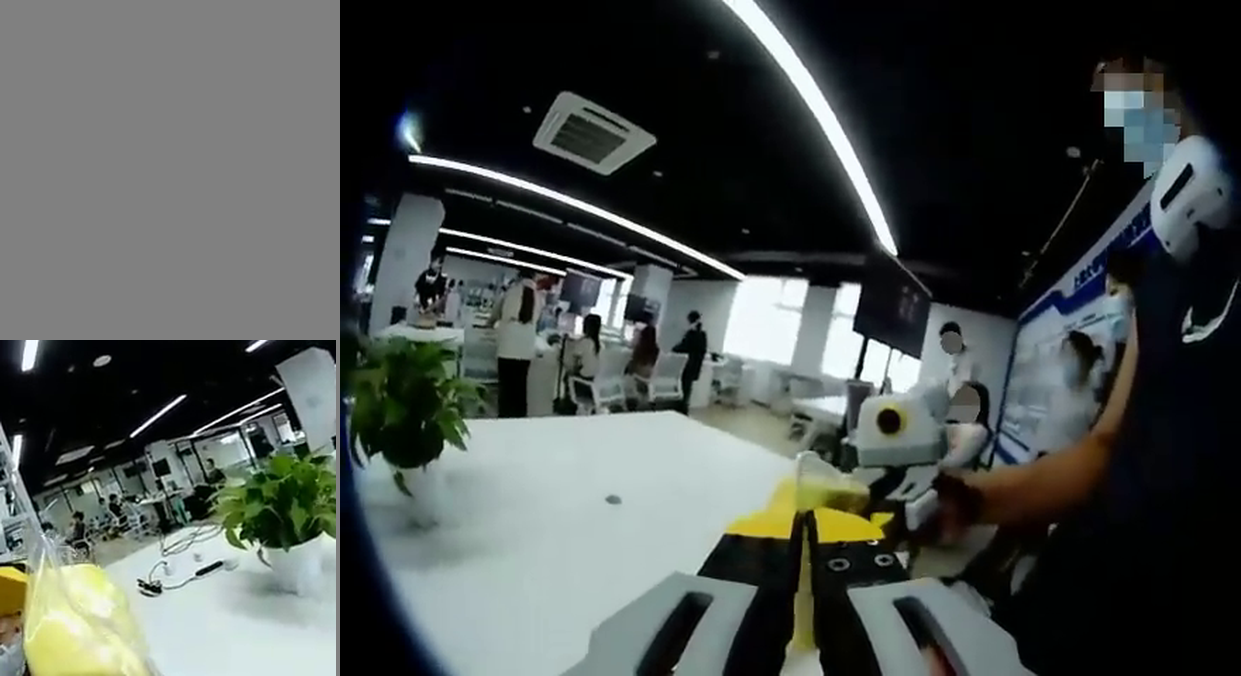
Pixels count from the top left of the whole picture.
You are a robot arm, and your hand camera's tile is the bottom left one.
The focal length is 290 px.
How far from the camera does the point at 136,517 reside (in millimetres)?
5509

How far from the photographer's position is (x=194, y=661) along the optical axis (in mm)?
519

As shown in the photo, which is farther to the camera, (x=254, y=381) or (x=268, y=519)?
(x=254, y=381)

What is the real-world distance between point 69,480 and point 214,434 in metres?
3.088

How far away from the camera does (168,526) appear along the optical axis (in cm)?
517.9

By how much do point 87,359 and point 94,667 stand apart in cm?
356.3

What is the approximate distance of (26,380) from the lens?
2808 mm

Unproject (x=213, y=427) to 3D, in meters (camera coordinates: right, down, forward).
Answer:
(1.011, -1.662, 5.766)

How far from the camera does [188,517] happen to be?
5098 mm

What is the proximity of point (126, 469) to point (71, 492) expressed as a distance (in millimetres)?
1226

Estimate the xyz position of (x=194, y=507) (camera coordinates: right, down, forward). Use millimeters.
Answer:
(479, -20, 5149)

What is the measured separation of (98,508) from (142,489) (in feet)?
3.259

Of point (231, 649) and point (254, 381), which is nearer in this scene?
point (231, 649)

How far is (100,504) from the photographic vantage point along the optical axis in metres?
5.473

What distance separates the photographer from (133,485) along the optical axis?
5772 mm

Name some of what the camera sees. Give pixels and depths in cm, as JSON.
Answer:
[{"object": "plant", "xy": [285, 509], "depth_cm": 58.6}, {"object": "yellow block", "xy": [83, 652], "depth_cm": 7.4}]

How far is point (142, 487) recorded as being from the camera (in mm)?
5784

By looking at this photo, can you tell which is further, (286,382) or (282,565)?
(286,382)
